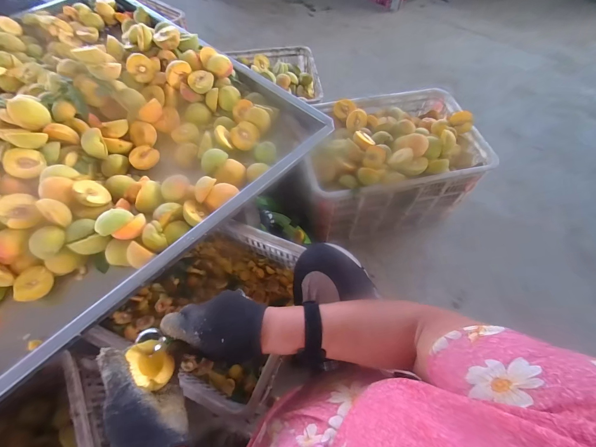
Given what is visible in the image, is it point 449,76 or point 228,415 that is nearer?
point 228,415

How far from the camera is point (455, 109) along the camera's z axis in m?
0.894

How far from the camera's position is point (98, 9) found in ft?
2.939

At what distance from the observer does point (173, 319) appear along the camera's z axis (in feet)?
1.164

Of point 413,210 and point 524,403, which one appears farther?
point 413,210

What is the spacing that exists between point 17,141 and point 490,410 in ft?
2.611

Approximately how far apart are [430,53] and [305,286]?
1768mm

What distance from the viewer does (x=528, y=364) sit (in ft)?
0.702

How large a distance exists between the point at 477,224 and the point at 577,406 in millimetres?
1201

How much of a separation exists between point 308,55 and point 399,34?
3.373 ft

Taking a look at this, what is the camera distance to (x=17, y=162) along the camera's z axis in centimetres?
51.6

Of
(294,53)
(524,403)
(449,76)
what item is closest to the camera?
(524,403)

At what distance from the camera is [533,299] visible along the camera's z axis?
0.943 meters

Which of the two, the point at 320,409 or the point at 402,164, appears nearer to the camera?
the point at 320,409

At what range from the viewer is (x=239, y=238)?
713mm

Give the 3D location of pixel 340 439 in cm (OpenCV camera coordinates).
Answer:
(4.1, 20.9, 26.5)

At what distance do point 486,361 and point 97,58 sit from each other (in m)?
0.864

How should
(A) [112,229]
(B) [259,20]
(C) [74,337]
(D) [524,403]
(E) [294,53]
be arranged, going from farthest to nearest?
(B) [259,20], (E) [294,53], (A) [112,229], (C) [74,337], (D) [524,403]

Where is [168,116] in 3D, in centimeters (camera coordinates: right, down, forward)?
(-30.8, -25.5, 65.3)

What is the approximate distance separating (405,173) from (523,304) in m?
0.708

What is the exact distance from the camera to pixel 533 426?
172 mm

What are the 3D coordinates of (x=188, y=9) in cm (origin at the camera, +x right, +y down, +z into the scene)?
(-75.6, -147.5, 189.4)

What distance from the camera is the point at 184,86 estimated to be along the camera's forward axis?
65.8 cm
